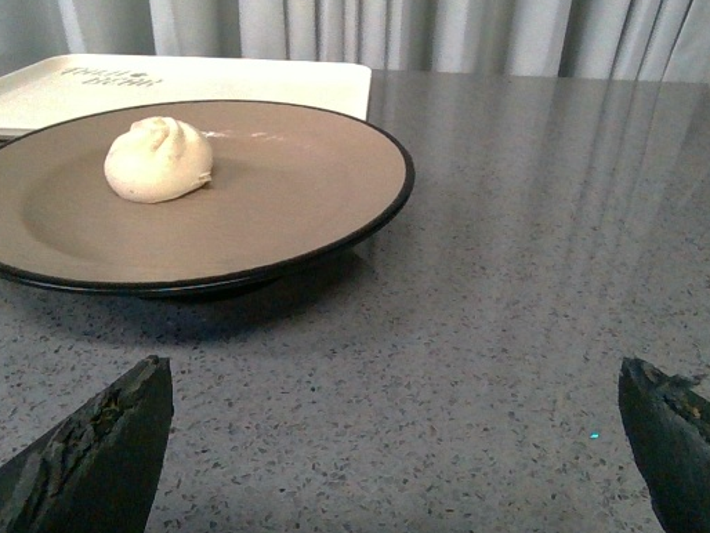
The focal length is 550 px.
point 365,305 observed depth:
260 millimeters
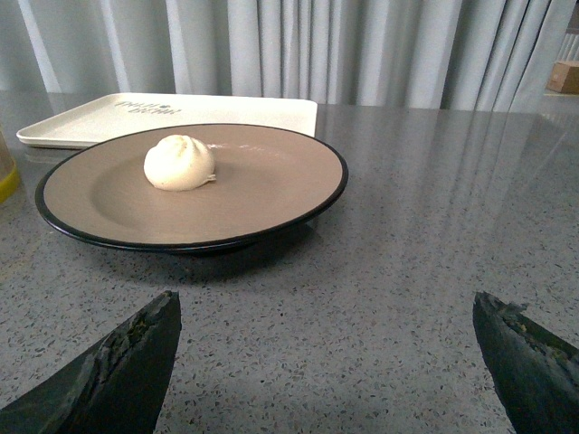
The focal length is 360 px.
point 446,244 observed depth:
279 millimeters
